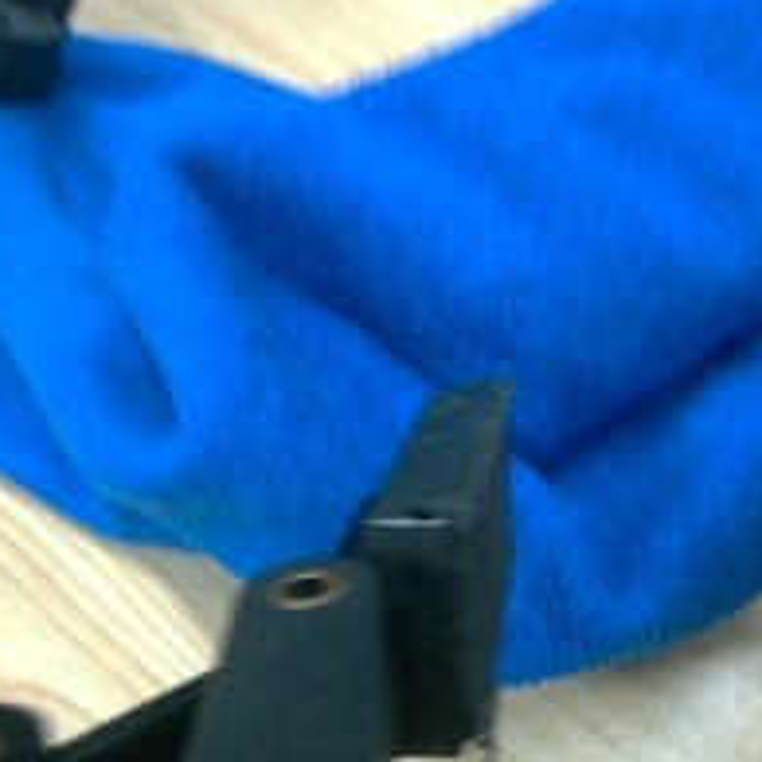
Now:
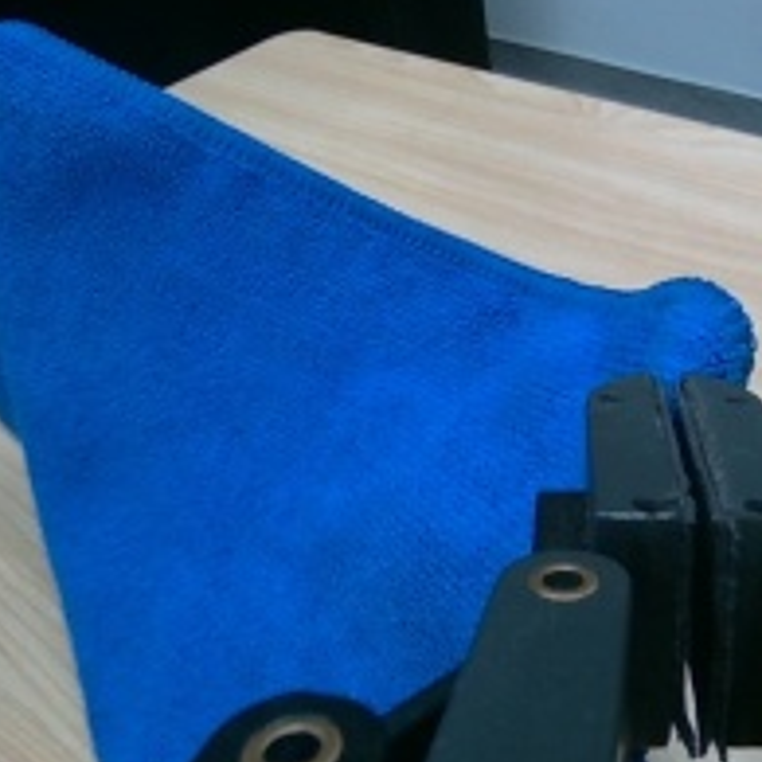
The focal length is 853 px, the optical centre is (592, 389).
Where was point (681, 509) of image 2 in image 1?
on the gripper
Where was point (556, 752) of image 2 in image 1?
on the gripper
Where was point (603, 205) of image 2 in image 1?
out of view
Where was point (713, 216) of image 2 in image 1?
out of view
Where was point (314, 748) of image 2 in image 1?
on the gripper
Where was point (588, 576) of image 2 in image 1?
on the gripper
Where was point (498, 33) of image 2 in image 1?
out of view
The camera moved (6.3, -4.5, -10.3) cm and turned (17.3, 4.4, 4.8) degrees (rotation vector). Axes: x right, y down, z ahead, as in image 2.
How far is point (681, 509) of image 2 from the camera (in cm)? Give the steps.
Match in image 1: it moves with the camera, so can't triangulate
Depth by eye ≈ 8.0 cm
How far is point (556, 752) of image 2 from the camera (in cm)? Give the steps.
Match in image 1: it moves with the camera, so can't triangulate
Depth by eye ≈ 5.2 cm
